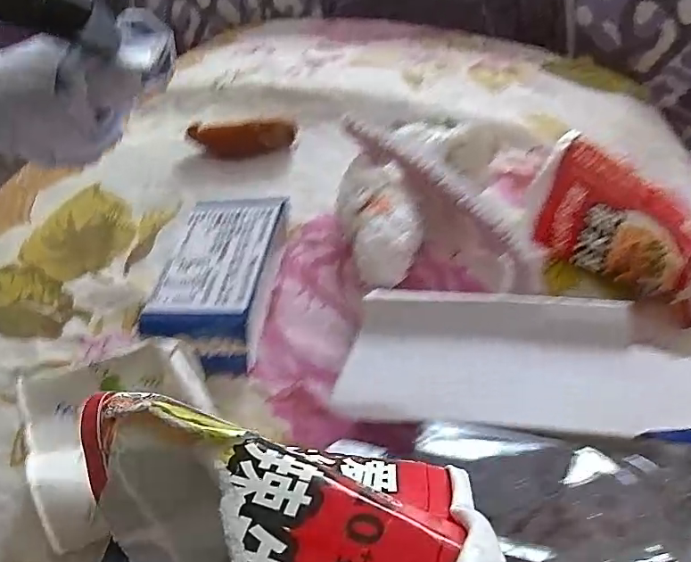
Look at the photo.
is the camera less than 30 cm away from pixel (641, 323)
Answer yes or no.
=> yes
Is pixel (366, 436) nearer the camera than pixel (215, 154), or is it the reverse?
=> pixel (366, 436)
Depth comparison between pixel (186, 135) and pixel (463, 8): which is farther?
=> pixel (463, 8)
